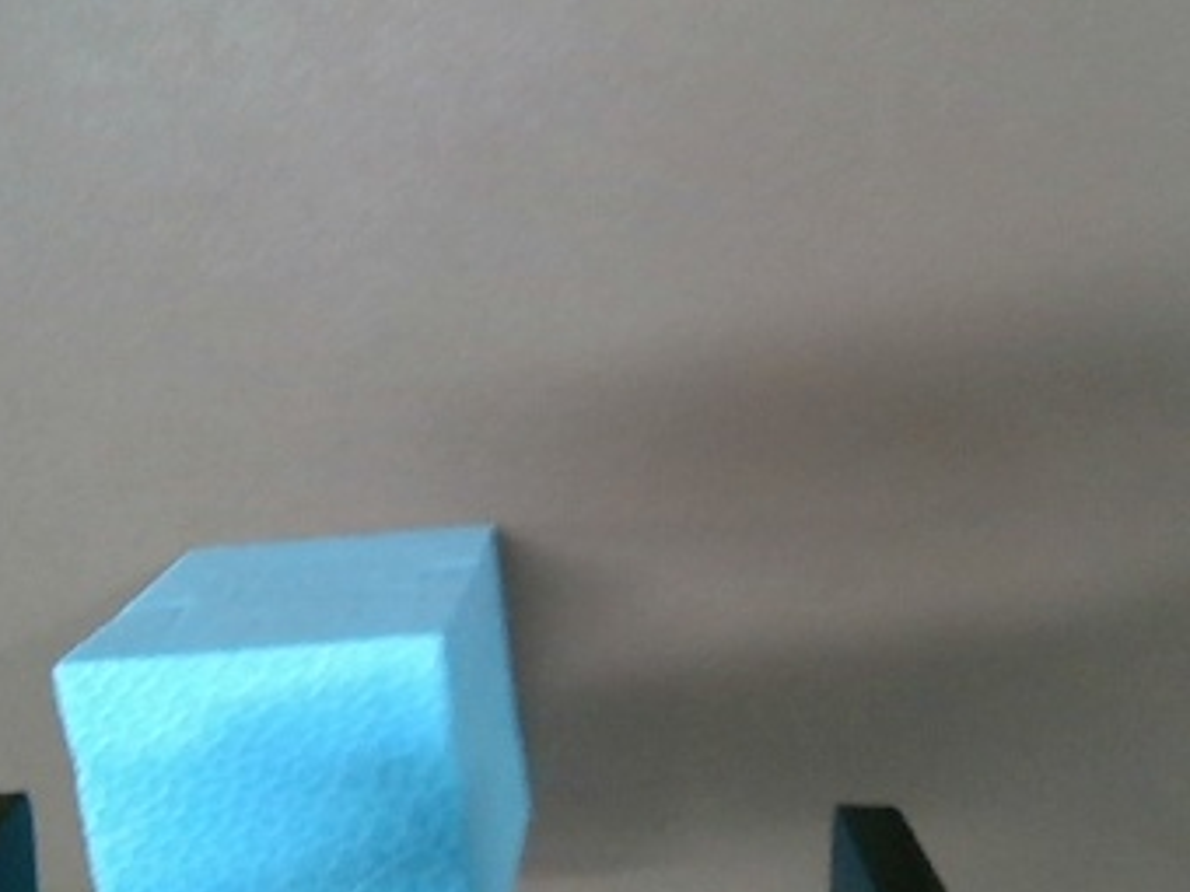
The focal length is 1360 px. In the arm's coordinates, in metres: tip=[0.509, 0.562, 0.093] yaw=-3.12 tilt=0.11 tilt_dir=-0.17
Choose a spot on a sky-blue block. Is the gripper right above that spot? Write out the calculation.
Sky-blue block: pixel (295, 743)
Spot straight below the gripper: (513, 643)
Gap right in the image ≈ -0.028 m
Gap up in the image ≈ -0.003 m
Image right, in the arm's axes = (cos(yaw), sin(yaw)) = (cos(-3.12), sin(-3.12)) = (-1.000, -0.022)
Image up, in the arm's axes = (-sin(yaw), cos(yaw)) = (0.022, -1.000)
Move = gap right × image right + gap up × image up = -0.028 × (-1.000, -0.022) + (-0.003) × (0.022, -1.000) = (0.028, 0.004) m
New position = tip + move = (0.509, 0.562) + (0.028, 0.004) = (0.537, 0.566) m
Distance to move = √(0.028² + 0.004²) = 0.028 m
Lined up (within 0.02 m)? 0.028 ≥ 0.02, so no
